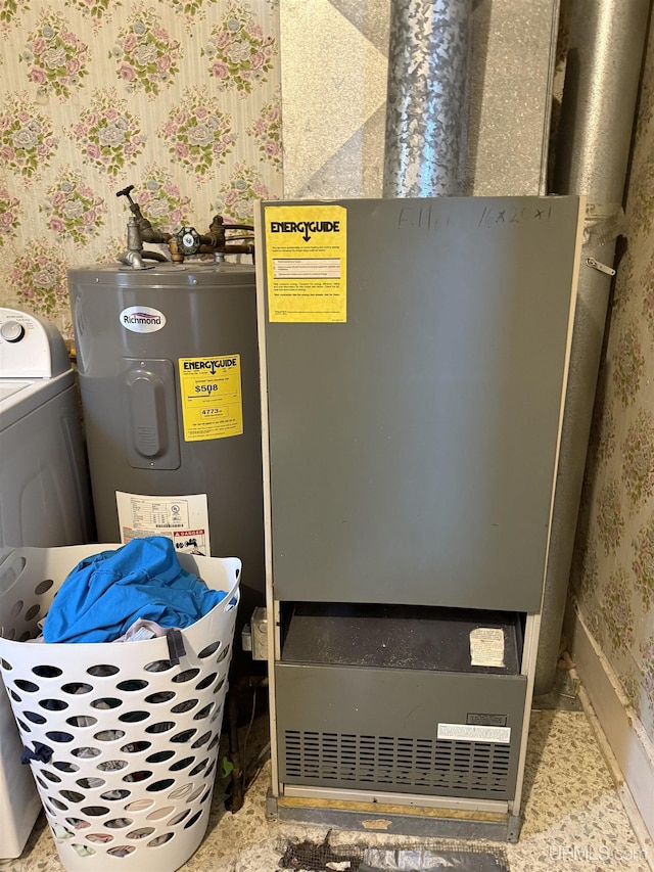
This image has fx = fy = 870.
Please tell me the depth of the furnace louver vent as seen from the camera. [m]
Answer: 1.79 m
Any idea how far the gray furnace cabinet located at (410, 499) is from the furnace louver vent located at (395, 763)? [m]
Answer: 0.58 m
distance from camera to the blue clothing in basket? [m]
Answer: 1.60 m
What depth does the camera see the gray furnace cabinet at? [m]
Answer: 1.61 m
the depth at the richmond water heater located at (173, 405)? [m]
Answer: 1.85 m
Identify the one closer to the camera: the point at (98, 320) or the point at (273, 352).
Answer: the point at (273, 352)
the depth at the point at (280, 679)? [m]
Answer: 1.75 m
What is the depth value of the point at (304, 118)? [m]
Answer: 1.66 m
